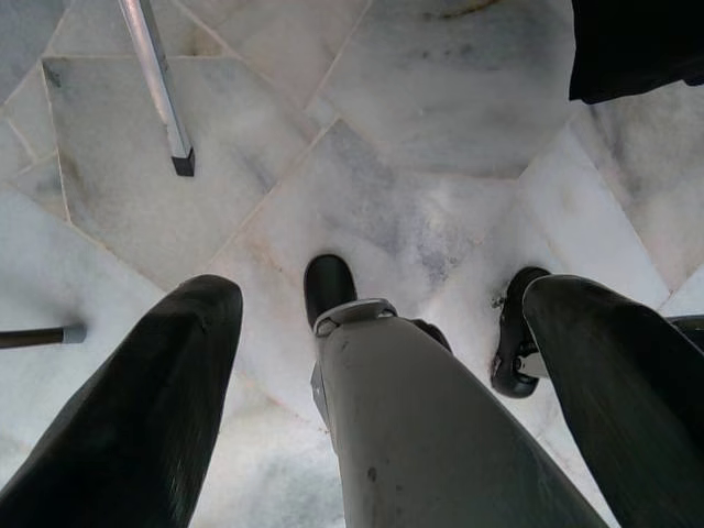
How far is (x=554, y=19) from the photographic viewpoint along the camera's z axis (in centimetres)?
58.0

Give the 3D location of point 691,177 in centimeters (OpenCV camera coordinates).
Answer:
(47.8, -12.1, 62.2)

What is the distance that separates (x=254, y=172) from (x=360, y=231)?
159mm

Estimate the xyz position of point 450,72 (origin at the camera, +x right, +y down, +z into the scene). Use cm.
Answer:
(12.7, -25.1, 58.1)

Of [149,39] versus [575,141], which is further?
[575,141]

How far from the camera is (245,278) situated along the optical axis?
1.944 feet

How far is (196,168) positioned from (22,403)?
392 millimetres

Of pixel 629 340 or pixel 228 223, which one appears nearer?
pixel 629 340

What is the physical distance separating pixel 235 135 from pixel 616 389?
1.875 ft

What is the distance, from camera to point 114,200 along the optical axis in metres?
0.575

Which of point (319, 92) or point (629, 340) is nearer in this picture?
point (629, 340)

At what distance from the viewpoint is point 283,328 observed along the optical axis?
0.601 m

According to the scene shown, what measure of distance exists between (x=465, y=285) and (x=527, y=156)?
0.193 meters

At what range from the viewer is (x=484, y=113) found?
1.931 feet

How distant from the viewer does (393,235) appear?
0.598 m

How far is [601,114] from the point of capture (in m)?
0.600

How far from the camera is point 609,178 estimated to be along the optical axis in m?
0.612
